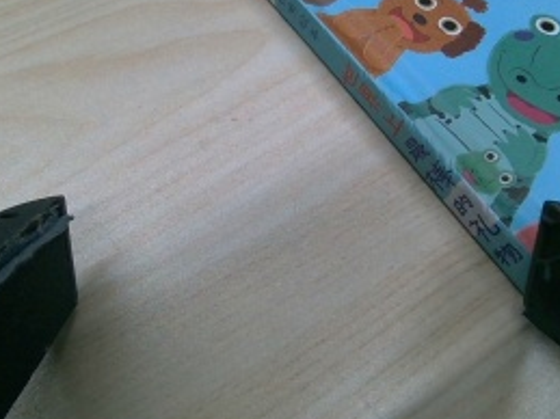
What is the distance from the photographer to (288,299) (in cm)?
9.7

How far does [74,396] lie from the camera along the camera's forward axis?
0.085 metres

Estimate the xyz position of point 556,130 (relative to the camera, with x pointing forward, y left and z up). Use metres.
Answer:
(0.115, -0.066, 0.019)

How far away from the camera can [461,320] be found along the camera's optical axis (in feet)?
0.323

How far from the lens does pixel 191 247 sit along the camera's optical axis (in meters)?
0.100

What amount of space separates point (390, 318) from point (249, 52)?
0.252ft

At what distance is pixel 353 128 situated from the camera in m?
0.117

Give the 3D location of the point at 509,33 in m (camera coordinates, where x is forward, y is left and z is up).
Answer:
(0.126, -0.061, 0.047)

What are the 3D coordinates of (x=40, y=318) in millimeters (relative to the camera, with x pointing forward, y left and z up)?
(71, 37, -17)

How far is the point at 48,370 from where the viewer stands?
87mm

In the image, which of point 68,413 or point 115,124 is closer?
point 68,413

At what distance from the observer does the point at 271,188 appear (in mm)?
108

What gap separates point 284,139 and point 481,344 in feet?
0.202

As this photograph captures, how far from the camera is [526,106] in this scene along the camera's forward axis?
0.117 meters

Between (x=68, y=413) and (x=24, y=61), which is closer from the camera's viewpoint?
(x=68, y=413)

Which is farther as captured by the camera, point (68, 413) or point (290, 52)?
point (290, 52)

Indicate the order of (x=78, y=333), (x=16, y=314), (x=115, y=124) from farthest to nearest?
(x=115, y=124) → (x=78, y=333) → (x=16, y=314)

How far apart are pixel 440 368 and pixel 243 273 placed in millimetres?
43

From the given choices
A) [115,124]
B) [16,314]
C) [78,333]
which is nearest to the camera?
[16,314]

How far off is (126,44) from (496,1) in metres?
0.103

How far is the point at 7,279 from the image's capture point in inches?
2.44

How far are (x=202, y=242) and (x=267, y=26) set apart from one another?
0.067 metres

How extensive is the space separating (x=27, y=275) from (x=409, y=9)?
0.376ft
